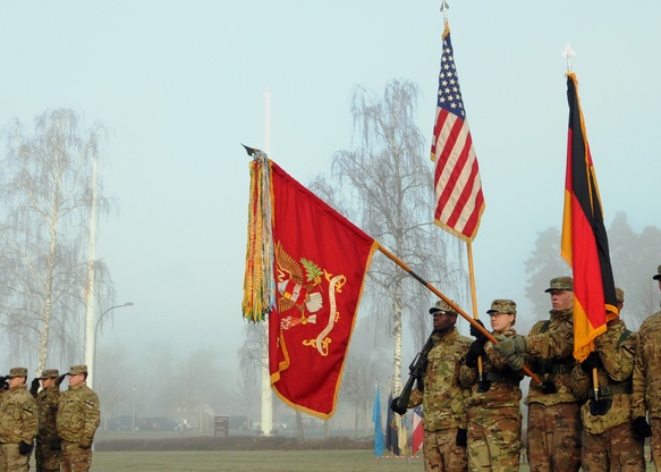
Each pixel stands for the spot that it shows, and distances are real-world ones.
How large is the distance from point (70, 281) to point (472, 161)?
26576 mm

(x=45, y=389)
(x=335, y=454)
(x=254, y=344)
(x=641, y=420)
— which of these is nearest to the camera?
(x=641, y=420)

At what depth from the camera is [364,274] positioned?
23.2 feet

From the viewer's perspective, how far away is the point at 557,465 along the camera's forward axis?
21.8 feet

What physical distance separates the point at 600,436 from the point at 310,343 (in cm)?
232

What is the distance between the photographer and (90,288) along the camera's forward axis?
33.8 m

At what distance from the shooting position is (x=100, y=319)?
34.8 m

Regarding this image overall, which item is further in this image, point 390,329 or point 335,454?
point 390,329

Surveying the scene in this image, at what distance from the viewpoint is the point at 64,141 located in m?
33.0

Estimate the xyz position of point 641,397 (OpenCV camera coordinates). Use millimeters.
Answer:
(2261, 1190, 6301)

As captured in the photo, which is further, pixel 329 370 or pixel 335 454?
pixel 335 454

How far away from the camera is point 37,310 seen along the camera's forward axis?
3193 cm

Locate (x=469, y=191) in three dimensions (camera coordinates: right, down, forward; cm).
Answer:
(139, -44, 858)

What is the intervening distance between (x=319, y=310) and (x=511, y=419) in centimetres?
185

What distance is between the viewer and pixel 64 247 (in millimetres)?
32779

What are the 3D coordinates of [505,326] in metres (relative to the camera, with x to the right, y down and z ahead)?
(1.50, 0.79, 7.38)

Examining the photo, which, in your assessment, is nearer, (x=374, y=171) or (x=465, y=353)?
(x=465, y=353)

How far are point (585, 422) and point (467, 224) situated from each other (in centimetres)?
259

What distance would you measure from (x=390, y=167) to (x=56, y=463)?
75.0ft

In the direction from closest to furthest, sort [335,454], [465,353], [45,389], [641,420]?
[641,420] < [465,353] < [45,389] < [335,454]

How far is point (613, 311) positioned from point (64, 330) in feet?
94.4

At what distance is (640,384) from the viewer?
6304mm

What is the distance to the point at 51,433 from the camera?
11.2 metres
